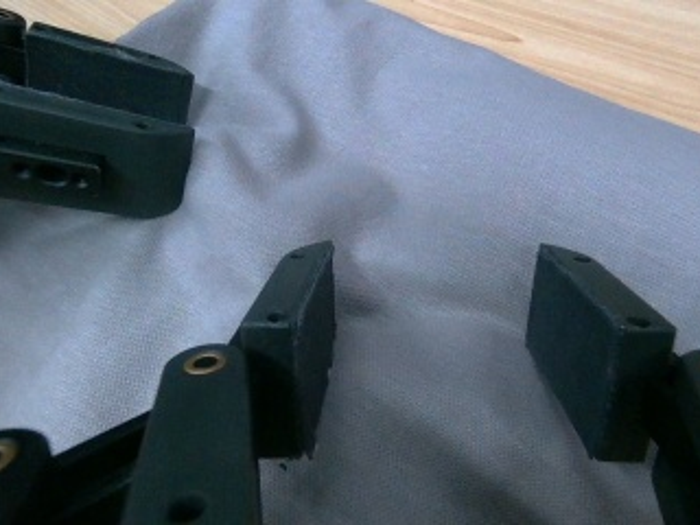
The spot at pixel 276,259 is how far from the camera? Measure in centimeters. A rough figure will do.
Roughly 11 cm from the viewpoint.
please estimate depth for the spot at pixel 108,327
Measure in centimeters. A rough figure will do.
Looks like 11 cm.
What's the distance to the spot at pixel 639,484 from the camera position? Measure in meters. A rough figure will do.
That's 0.08 m.
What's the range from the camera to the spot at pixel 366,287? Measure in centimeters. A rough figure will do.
Somewhere near 10 cm.
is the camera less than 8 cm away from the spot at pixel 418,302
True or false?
False.
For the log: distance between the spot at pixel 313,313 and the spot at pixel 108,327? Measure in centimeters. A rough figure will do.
Estimated: 6 cm.
